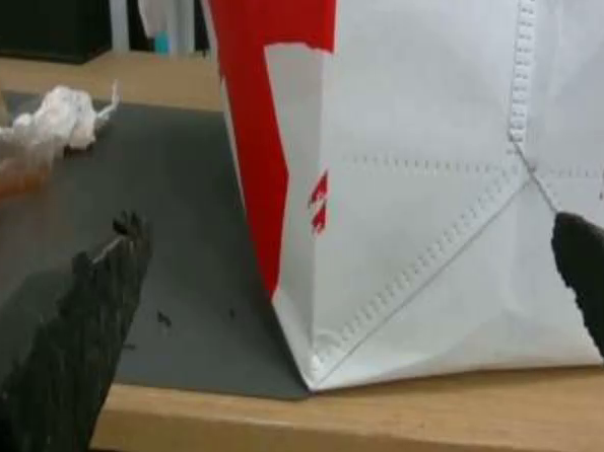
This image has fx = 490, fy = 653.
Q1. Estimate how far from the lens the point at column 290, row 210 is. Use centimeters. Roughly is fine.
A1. 25 centimeters or so.

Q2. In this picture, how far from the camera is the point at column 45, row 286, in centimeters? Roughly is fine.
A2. Approximately 11 centimeters.

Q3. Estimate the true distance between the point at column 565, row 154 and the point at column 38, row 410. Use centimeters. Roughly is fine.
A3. Straight line: 24 centimeters.

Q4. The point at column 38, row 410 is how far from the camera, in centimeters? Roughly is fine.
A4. Maybe 9 centimeters.

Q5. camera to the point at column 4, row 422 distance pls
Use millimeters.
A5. Estimated at 86 millimeters.

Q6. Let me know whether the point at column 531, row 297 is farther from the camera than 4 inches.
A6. Yes.

